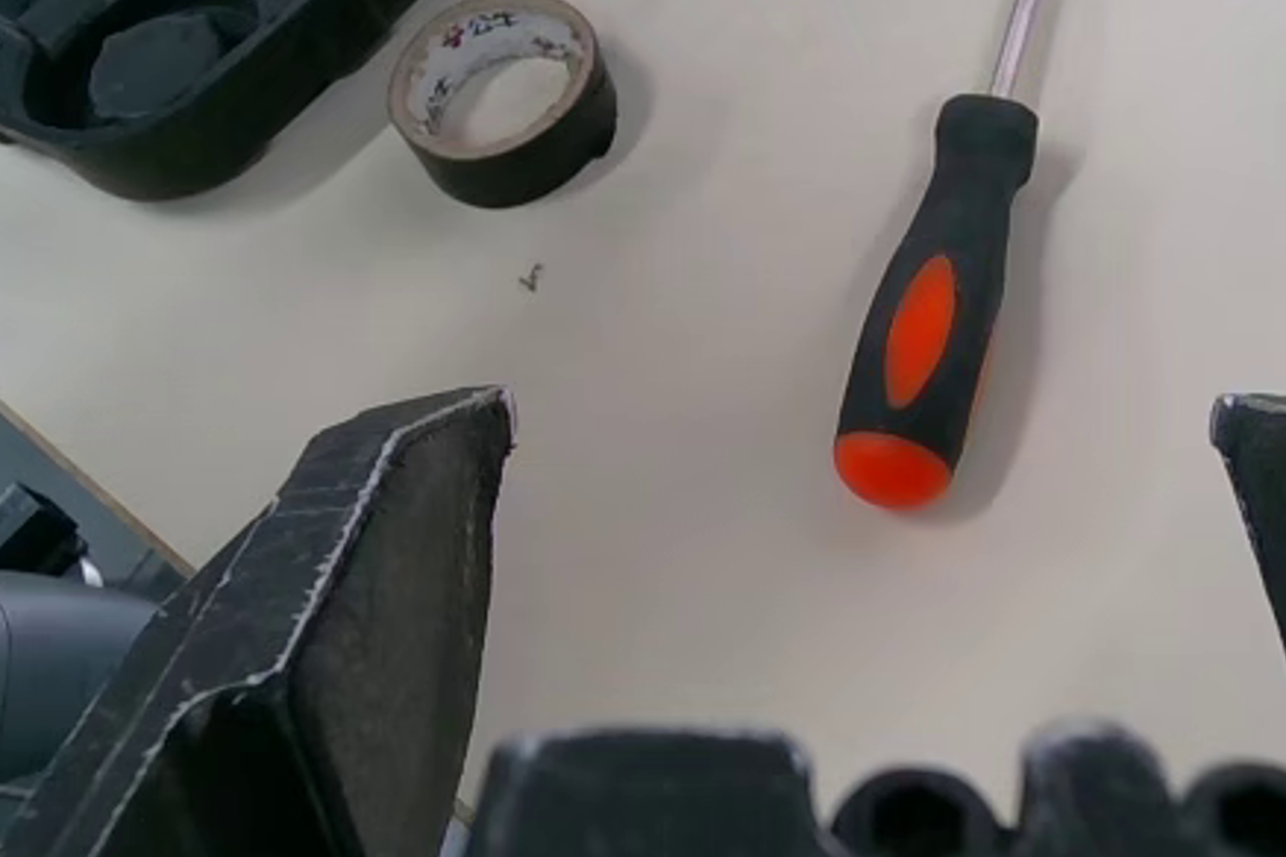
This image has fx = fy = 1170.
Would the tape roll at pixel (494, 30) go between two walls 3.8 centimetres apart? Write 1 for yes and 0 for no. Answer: 0
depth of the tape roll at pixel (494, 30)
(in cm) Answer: Close to 28.2 centimetres.
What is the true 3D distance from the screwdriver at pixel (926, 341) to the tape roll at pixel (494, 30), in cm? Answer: My estimate is 14.1 centimetres.
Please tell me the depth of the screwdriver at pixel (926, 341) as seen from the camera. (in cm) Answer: It's roughly 21.4 centimetres from the lens.
